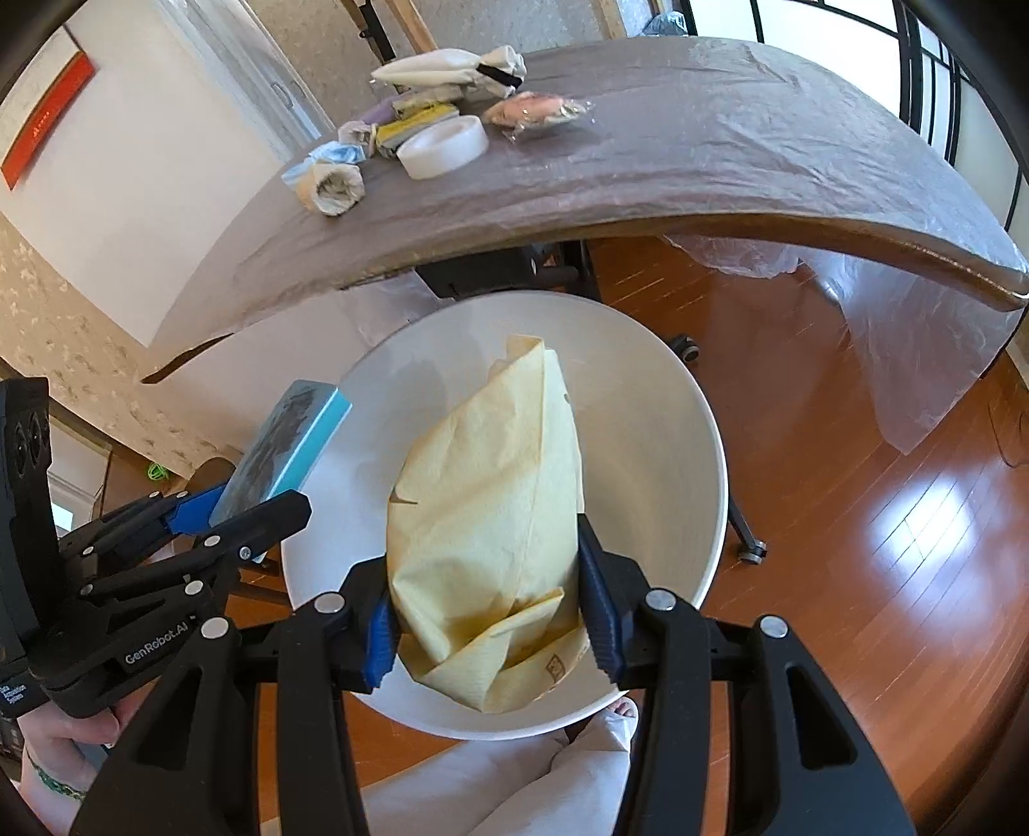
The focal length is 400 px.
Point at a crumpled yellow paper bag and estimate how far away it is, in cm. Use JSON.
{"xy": [490, 515], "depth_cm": 8.9}
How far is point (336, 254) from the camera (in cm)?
16.9
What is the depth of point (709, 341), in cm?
102.1
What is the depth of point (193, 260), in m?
0.593
